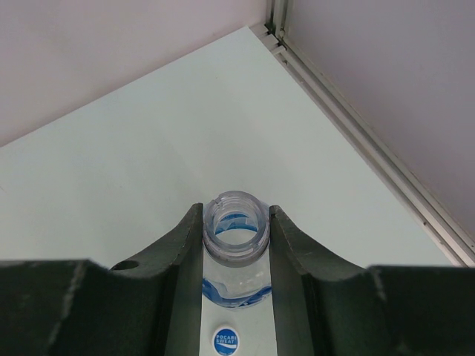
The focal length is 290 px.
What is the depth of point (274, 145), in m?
0.38
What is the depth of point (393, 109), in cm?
38.3
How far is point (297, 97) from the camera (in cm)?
40.5
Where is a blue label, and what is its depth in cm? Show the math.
Location: (226, 340)
Opposite edges: (214, 342), (237, 342)
Apparent size = 237 - 214 = 23 px
True size ≈ 2.4 cm
Depth = focal length × true size / apparent size = 290 × 2.4 / 23 = 30.3 cm
